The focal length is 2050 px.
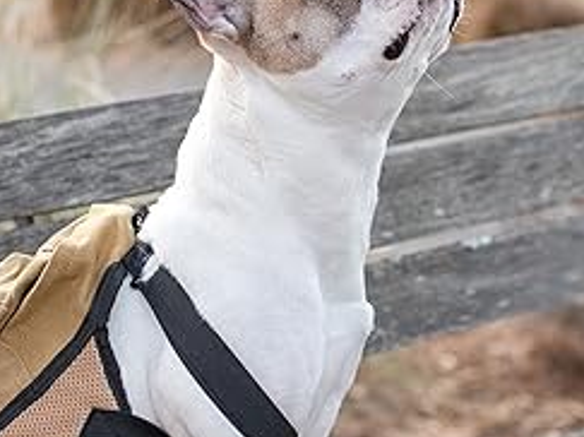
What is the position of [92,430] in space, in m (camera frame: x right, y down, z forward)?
(-0.23, 0.25, 2.41)

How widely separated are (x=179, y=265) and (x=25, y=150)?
2.45ft

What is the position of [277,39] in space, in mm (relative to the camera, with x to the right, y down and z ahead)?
(-16, -202, 2325)

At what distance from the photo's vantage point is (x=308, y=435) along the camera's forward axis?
2.48m

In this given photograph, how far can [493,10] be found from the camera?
22.4ft

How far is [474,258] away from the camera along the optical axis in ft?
11.5

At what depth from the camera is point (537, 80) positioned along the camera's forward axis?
3.61 meters

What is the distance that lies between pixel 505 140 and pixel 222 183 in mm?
1249

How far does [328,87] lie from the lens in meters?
2.32

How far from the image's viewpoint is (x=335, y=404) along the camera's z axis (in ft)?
8.17

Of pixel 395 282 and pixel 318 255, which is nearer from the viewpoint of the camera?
pixel 318 255

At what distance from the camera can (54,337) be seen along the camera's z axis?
2.45m

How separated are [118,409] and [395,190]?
110cm

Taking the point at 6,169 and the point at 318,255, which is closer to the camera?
the point at 318,255

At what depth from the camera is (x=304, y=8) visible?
2.31 m

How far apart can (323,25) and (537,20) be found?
4.58m

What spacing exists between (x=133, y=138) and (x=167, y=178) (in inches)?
3.3

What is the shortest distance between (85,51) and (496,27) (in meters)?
2.66

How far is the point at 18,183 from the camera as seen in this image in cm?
308

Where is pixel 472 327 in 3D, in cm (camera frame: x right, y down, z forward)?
(31, 19, 353)
